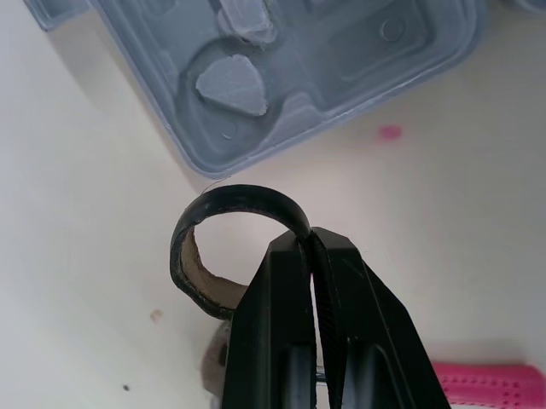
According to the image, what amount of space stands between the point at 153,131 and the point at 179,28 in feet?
0.158

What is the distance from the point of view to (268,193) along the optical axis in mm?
83

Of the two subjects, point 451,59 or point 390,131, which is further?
point 390,131

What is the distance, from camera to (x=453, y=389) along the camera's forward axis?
0.555 feet

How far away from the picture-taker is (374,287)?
6.9 centimetres

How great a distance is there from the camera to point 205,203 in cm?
8.1

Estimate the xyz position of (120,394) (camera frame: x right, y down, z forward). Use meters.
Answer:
(-0.108, 0.131, 0.235)

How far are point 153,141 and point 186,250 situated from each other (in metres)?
0.091

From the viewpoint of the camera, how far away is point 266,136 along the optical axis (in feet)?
0.447

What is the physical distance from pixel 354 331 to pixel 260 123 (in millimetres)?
99

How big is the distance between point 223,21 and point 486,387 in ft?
0.684

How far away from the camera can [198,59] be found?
13.9 centimetres

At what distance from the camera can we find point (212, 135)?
144 mm

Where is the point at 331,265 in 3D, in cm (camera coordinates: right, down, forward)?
(1.2, 1.3, 7.3)

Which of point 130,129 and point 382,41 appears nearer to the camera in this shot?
point 382,41

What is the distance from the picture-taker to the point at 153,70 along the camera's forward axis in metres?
0.134

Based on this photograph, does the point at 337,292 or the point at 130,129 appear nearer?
the point at 337,292

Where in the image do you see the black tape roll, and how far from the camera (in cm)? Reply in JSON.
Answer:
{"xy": [243, 194], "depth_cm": 8.1}
